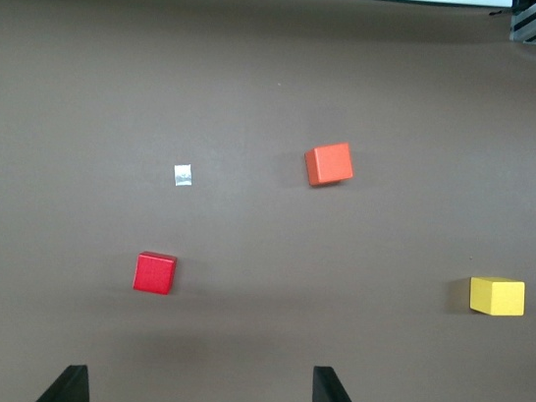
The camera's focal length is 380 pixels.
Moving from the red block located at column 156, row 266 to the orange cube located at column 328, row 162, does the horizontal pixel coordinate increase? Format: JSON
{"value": "yes"}
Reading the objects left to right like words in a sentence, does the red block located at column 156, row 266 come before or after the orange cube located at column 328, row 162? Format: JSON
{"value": "before"}
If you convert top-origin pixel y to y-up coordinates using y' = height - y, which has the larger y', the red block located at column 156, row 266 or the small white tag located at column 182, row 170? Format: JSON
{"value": "the small white tag"}
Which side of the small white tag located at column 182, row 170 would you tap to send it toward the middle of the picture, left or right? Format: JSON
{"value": "left"}
